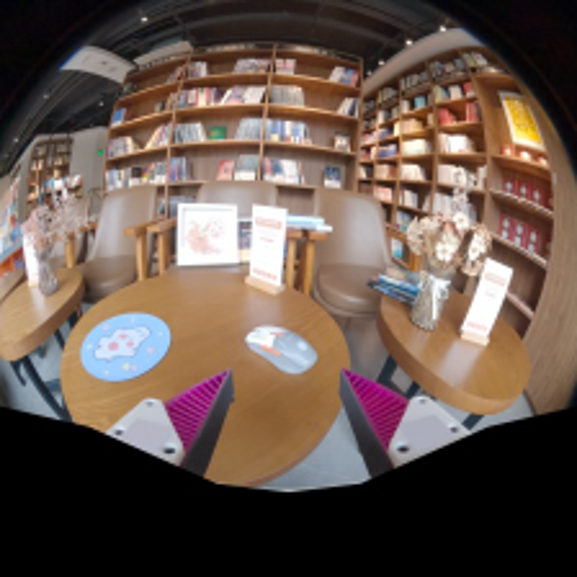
**the surface at (336, 416) further from lens than the surface at (245, 256)**
no

**How far is it from the surface at (292, 101) over to the surface at (369, 312)?**
1.85 meters

**How far back from the lens is the surface at (292, 101)?**
1.46 meters

**what depth is the surface at (369, 312) at**
0.82 meters

**What's the 3D distance the surface at (336, 416) to the surface at (294, 127)?**
2.05 meters

**The surface at (137, 148) to the surface at (452, 276), how far?**
2.66 meters

**i need the depth for the surface at (452, 276)**
0.43 meters

**What's the camera depth reading for the surface at (137, 148)?**
1.56 meters

